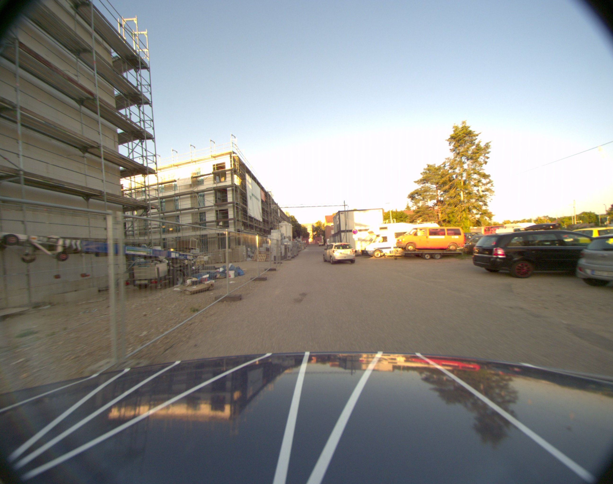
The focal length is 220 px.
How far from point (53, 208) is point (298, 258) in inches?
756

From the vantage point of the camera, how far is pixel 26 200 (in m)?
7.38

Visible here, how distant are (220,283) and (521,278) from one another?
1144cm

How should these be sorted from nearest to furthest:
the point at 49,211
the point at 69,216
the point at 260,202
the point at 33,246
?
the point at 33,246 < the point at 49,211 < the point at 69,216 < the point at 260,202

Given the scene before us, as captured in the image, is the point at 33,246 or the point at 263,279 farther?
the point at 263,279

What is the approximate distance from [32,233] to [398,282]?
13471 millimetres

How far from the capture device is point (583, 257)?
5.94 m

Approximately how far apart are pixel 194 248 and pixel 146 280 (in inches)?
136

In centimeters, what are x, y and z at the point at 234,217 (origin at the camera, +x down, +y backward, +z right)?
(-332, -2679, -913)

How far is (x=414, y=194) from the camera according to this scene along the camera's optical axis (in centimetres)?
4622

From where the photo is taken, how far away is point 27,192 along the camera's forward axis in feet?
24.4

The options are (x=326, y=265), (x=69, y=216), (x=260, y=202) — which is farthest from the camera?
(x=260, y=202)

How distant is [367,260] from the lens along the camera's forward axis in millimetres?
18469

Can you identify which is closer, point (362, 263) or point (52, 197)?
point (52, 197)

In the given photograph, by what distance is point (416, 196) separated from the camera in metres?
47.1

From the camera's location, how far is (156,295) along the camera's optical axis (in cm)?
869

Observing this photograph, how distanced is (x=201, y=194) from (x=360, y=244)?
22.1m

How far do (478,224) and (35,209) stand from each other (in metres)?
47.4

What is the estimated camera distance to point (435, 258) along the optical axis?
16.0m

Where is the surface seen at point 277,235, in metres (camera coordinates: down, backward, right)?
(-0.98, -22.73, -3.19)

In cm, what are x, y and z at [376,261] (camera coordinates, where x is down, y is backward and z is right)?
(137, -1723, 551)

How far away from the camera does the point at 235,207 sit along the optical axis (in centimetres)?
2815

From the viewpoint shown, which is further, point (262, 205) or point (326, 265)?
point (262, 205)
